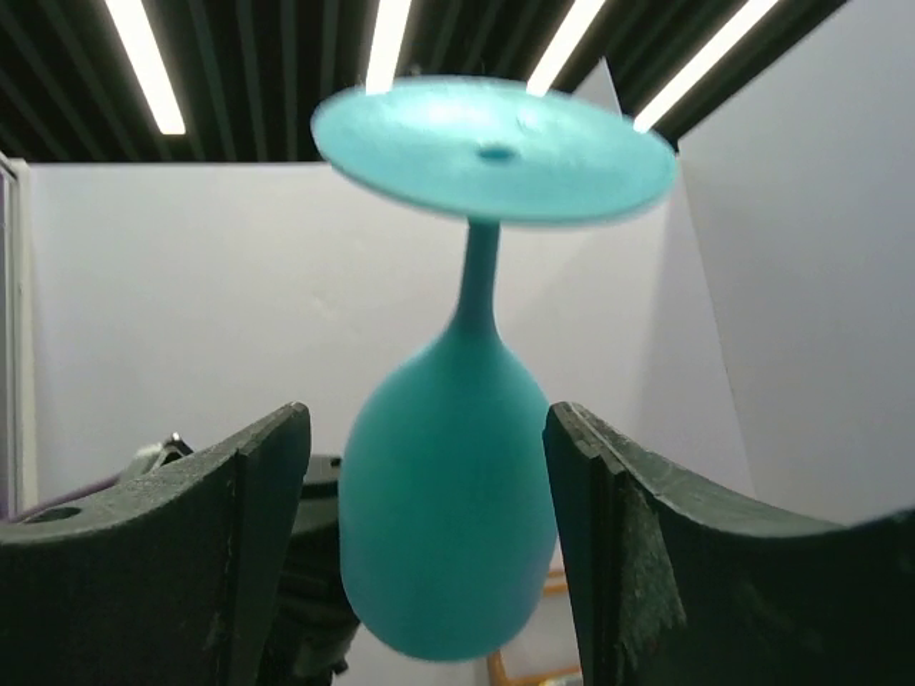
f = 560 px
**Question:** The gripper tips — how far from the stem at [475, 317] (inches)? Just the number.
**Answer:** 1.1

